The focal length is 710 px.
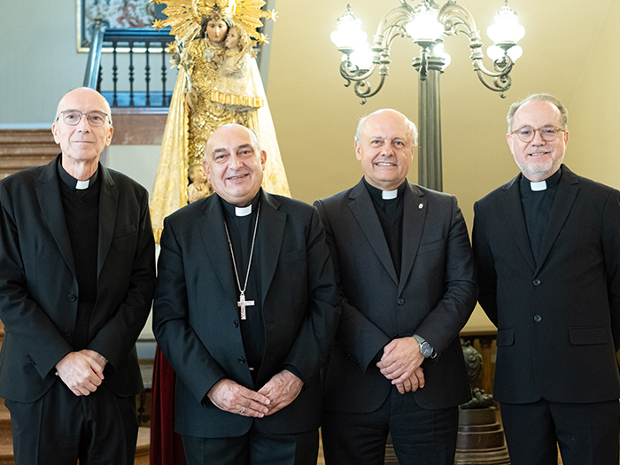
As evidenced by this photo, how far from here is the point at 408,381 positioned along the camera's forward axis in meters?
2.50

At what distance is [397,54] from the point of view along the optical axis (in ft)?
21.0

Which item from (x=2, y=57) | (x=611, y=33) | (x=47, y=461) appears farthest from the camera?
(x=2, y=57)

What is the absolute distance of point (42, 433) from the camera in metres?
2.31

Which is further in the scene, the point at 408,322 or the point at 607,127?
the point at 607,127

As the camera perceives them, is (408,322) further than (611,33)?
No

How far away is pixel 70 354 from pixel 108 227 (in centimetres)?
46

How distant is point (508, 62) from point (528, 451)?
9.82ft

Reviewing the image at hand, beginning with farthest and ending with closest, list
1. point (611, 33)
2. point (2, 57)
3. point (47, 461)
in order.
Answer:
point (2, 57), point (611, 33), point (47, 461)

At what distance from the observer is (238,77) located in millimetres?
3826

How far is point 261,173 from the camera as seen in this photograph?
2.60 meters

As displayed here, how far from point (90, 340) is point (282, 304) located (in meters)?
0.66

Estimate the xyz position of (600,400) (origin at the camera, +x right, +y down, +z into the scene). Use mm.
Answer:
(1025, 593, 2494)

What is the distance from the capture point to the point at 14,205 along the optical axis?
243 centimetres

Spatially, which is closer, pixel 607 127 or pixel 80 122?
pixel 80 122

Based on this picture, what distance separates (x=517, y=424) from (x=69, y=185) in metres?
1.83

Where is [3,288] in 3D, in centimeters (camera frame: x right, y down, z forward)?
(-101, 18, 233)

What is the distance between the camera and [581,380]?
2502 mm

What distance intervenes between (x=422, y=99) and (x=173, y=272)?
2563 millimetres

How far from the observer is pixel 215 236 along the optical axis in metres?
2.50

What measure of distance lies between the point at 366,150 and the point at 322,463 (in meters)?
2.65

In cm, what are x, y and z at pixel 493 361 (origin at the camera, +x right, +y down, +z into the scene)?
(184, 130, 710)

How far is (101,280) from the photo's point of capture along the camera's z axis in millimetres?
2430
